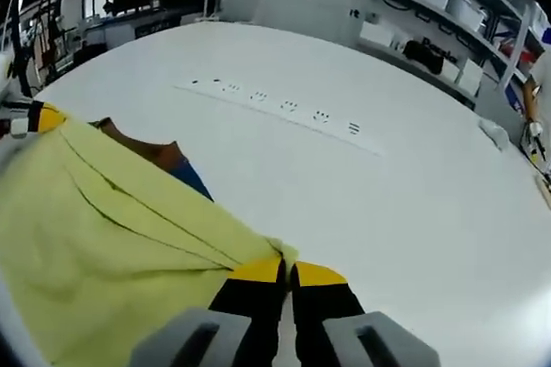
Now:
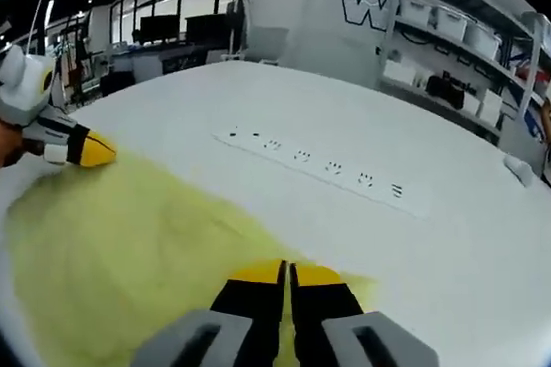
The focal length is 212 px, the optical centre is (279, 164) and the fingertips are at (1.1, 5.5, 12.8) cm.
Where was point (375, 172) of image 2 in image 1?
[333, 112]
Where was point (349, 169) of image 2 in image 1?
[305, 107]
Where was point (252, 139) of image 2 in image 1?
[212, 84]
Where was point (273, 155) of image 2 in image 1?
[231, 97]
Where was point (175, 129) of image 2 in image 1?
[141, 83]
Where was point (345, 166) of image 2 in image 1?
[301, 105]
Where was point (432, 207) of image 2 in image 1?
[393, 149]
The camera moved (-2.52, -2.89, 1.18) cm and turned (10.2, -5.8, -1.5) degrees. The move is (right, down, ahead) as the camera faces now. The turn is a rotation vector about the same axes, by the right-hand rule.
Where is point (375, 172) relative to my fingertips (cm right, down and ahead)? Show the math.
Same point in image 1: (333, 112)
Lens distortion: too large to triangulate
Depth ≈ 25.3 cm
Right of the camera ≈ 12.3 cm
Down from the camera ≈ 1.0 cm
Offset = (right, down, depth) - fingertips = (12.3, 1.0, 25.3) - (1.1, 5.5, 12.8) = (11.2, -4.5, 12.5) cm
Would the fingertips close on that exact spot? no
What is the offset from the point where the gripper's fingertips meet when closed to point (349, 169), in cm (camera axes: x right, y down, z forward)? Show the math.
Same point in image 1: (305, 107)
Lens distortion: small
Corrected for the turn = (305, 107) rotated by (-10.2, 5.8, 1.5) degrees = (327, 146)
Shift in y = 146 - 169 = -23 px
Pixels from centre = 146 - 164 = -18 px
Depth = (focal length * move down - pixels from centre * move ahead) / shift = (212 * (-2.89) - (-18) * 1.18) / (-23) = (-612.68 - (-21.24)) / (-23) = -591.44 / (-23) = 25.7 cm
Right of the camera ≈ 8.8 cm
Down from the camera ≈ 0.6 cm
Offset = (right, down, depth) - fingertips = (8.8, 0.6, 25.7) - (1.1, 5.5, 12.8) = (7.7, -4.9, 12.9) cm
Would the fingertips close on that exact spot? no
